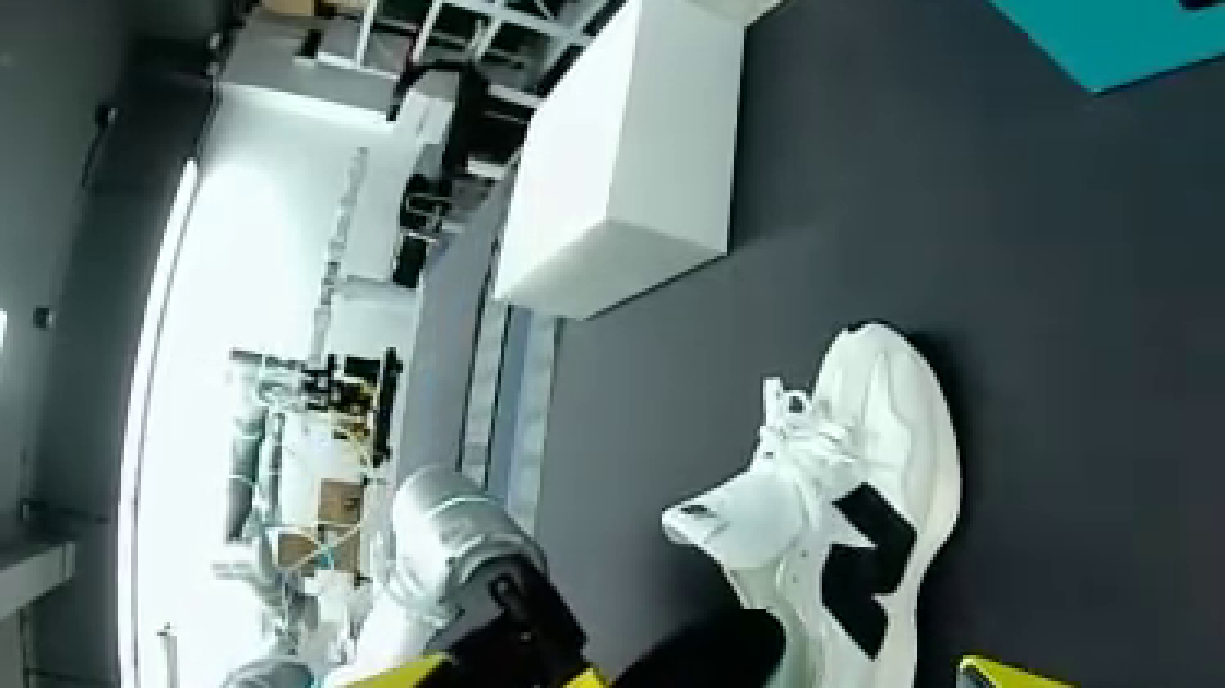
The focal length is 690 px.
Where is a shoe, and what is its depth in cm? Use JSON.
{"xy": [827, 532], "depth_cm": 39.9}
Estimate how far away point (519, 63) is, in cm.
417.4
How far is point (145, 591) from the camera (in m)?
3.453
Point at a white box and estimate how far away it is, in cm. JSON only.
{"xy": [620, 201], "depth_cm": 62.5}
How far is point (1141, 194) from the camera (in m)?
0.330
